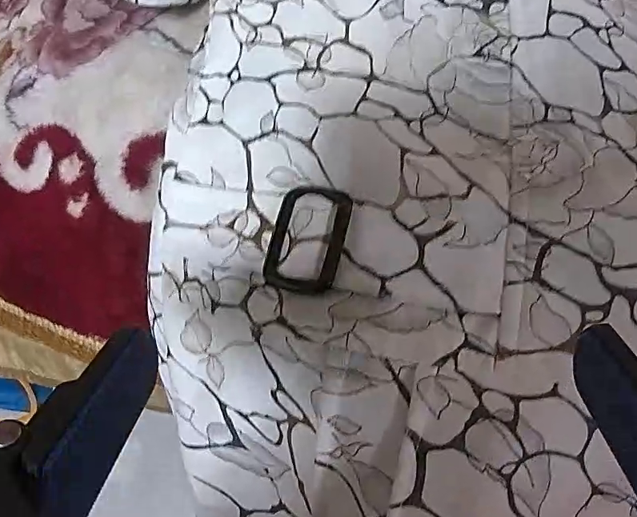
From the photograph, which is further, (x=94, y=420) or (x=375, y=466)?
(x=375, y=466)

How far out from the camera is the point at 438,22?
0.601ft

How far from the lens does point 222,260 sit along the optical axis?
19.0 centimetres

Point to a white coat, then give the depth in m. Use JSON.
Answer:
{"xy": [485, 117], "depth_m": 0.169}

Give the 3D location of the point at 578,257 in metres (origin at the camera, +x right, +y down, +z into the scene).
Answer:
(0.085, 0.002, 0.147)

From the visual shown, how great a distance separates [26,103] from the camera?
0.925ft

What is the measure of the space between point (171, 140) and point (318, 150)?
0.237 feet

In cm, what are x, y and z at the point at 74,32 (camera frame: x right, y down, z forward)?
(-17.4, -14.8, 28.5)

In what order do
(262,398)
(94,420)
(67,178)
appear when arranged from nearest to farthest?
(94,420)
(262,398)
(67,178)

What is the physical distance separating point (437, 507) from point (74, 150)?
0.832 feet

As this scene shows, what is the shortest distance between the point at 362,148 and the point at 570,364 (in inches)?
4.18

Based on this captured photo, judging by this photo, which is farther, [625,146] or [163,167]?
[163,167]

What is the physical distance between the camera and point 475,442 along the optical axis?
0.138m

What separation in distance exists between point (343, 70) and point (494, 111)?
0.063 metres

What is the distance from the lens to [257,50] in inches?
7.90

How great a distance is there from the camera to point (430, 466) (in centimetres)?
13.9

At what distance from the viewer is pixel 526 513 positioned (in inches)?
4.92

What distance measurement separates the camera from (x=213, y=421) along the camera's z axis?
19.8cm
